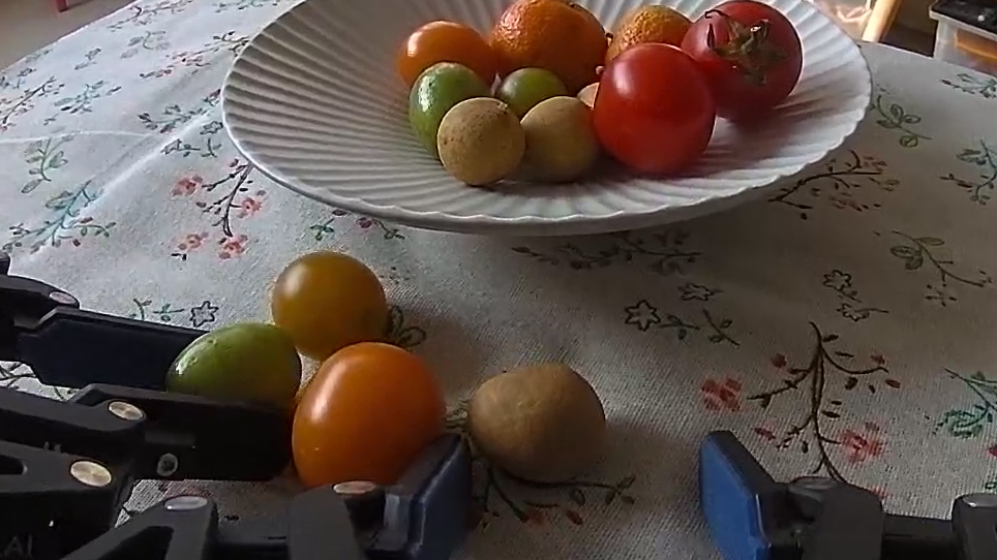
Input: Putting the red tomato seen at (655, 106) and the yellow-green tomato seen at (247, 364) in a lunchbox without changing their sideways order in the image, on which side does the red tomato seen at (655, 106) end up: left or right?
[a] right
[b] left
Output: a
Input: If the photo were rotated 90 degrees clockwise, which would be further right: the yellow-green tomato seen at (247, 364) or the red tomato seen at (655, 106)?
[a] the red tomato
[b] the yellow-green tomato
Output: a
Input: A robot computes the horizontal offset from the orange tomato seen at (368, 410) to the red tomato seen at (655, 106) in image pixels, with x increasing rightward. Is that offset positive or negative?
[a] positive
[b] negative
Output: a
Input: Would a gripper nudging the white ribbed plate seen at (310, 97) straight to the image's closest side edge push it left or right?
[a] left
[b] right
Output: a
